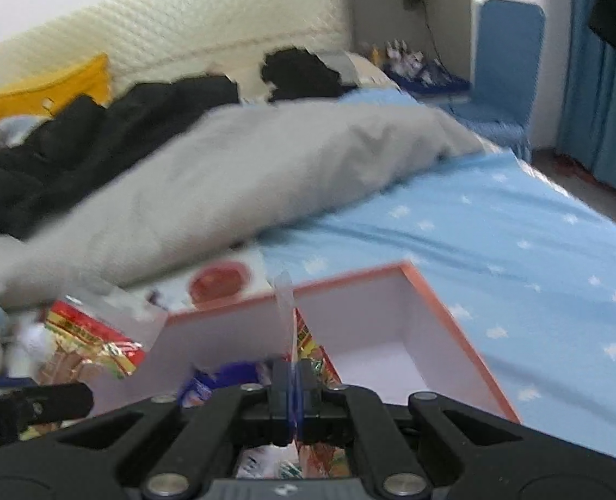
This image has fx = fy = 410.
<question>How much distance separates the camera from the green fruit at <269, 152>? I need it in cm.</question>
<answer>Green fruit not visible.</answer>
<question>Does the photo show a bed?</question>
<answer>Yes.</answer>
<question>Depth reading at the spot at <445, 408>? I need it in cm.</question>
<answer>8.1</answer>
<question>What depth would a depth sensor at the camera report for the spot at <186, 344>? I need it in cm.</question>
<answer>39.2</answer>
